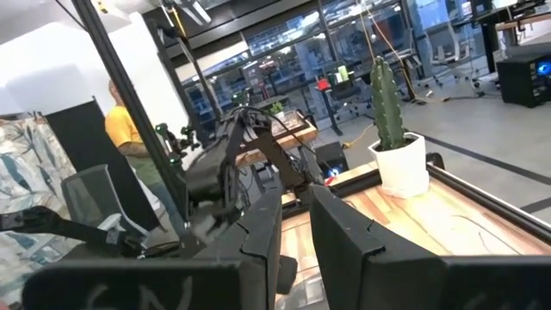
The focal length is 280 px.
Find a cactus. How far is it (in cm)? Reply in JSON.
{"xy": [385, 100], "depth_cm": 70.0}
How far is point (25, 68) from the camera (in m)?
3.123
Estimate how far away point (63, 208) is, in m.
2.631
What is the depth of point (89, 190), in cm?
207.9
